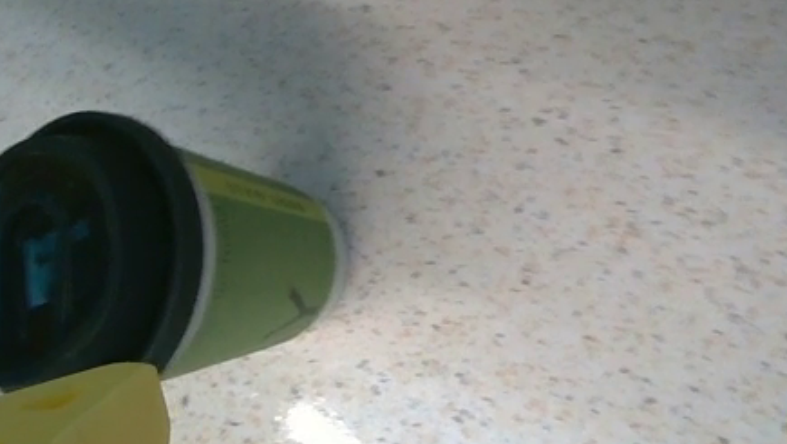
### How far away along the pointing direction is the cup at 111,245 from the gripper fingertips?
roughly 8.4 centimetres

### how far is the black lid at 75,254 off the gripper centerline, left or right?
left: 10.7 centimetres

### Which way must you shift to be aligned with the cup at 111,245: left or right?
left

### After a 5 centimetres push forward along its pointing axis, is the end effector still shy of the black lid at 75,254? Return a boolean.
true

